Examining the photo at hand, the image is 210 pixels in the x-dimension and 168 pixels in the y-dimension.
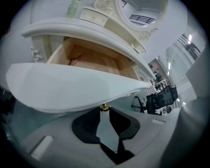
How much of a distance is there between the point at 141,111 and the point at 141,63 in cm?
154.0

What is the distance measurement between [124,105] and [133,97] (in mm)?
529

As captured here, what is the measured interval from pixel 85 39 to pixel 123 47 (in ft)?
0.375

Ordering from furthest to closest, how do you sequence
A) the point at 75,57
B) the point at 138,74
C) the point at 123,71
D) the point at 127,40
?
1. the point at 127,40
2. the point at 138,74
3. the point at 123,71
4. the point at 75,57

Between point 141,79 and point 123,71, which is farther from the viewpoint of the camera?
point 141,79

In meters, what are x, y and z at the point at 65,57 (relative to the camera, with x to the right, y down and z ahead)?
(-0.136, -0.091, 0.136)

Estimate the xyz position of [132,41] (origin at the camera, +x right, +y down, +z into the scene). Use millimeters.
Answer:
(294, -439, 383)

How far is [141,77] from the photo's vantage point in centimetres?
37.8

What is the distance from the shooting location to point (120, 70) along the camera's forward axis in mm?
302

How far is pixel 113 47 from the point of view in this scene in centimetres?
12.5

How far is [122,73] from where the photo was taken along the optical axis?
11.54 inches

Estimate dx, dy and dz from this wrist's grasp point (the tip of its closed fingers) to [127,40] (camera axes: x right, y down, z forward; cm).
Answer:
(23.9, -50.2, 29.1)

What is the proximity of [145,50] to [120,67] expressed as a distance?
0.472m

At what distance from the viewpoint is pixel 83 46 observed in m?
0.211

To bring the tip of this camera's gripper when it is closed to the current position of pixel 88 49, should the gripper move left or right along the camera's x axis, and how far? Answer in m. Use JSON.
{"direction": "left", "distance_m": 0.092}

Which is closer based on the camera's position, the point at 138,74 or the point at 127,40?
the point at 138,74

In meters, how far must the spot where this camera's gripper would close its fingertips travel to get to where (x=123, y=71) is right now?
0.243

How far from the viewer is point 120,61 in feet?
1.007

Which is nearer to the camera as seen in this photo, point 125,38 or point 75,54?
point 75,54

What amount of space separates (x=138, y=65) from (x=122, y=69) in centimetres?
9.7

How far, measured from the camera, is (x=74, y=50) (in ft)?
0.565

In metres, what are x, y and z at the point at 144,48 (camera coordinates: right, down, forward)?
(0.434, -0.378, 0.390)

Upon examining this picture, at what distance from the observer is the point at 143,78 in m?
0.379

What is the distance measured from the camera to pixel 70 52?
157mm

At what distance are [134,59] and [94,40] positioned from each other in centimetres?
18.4

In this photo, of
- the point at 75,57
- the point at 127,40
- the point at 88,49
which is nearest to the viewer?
the point at 75,57

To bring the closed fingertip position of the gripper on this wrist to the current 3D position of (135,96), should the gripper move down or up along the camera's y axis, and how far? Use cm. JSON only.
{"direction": "down", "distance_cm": 35.6}
